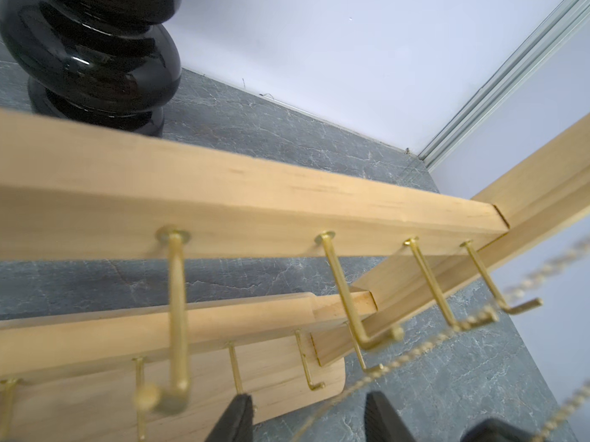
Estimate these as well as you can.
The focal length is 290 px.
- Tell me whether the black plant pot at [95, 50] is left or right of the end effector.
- Left
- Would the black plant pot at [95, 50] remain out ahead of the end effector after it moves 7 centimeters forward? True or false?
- True
